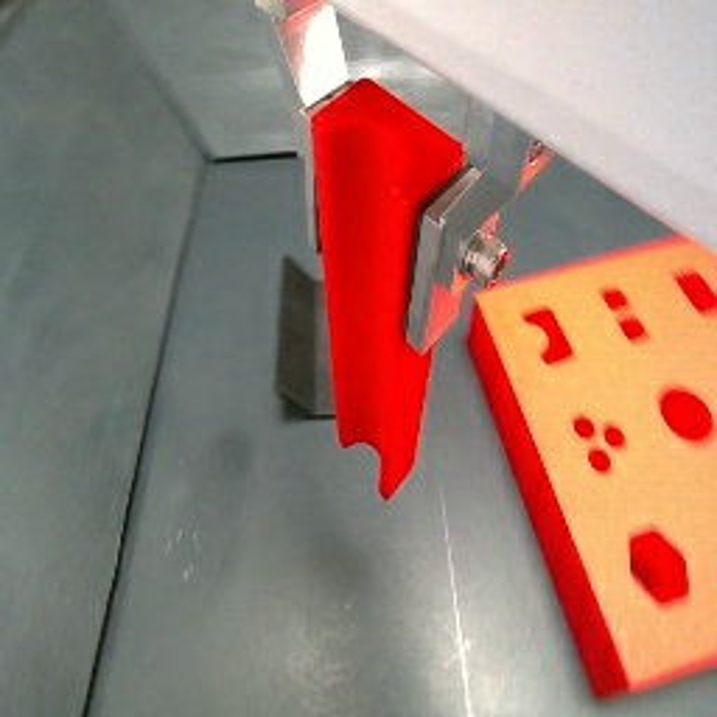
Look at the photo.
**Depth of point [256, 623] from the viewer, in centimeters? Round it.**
31 cm.

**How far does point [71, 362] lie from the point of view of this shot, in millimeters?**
353 mm.

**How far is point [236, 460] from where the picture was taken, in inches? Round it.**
14 in.

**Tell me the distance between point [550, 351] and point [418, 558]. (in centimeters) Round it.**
16 cm.

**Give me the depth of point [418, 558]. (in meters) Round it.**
0.32 m.

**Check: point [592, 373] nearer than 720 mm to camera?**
Yes.

